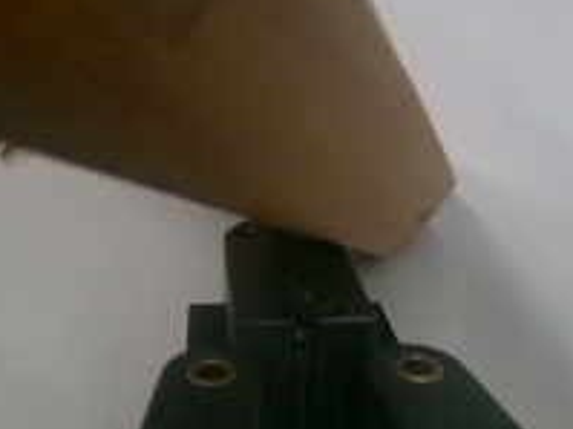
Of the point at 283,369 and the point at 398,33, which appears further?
the point at 398,33

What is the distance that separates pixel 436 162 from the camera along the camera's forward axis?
0.103 m

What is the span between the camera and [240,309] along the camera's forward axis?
0.077m

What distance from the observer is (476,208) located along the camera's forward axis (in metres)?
0.140

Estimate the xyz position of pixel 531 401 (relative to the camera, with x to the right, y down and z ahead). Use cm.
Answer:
(4.6, 3.5, 12.3)

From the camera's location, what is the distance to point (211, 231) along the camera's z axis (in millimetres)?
138

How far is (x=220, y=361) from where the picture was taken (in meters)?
0.071

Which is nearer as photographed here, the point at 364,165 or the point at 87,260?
the point at 364,165

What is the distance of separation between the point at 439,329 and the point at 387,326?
0.047 meters

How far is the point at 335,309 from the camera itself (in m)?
0.077

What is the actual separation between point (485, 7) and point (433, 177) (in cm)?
8.2

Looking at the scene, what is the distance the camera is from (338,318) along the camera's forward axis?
75mm

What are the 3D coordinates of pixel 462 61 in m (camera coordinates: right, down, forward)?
(0.042, -0.037, 0.157)

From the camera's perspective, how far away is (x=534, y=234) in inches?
5.40

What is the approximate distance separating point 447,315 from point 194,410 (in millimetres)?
79

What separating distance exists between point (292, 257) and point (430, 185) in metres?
0.027

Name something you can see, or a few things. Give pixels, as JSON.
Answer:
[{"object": "bar", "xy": [119, 35]}]

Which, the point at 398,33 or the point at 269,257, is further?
the point at 398,33
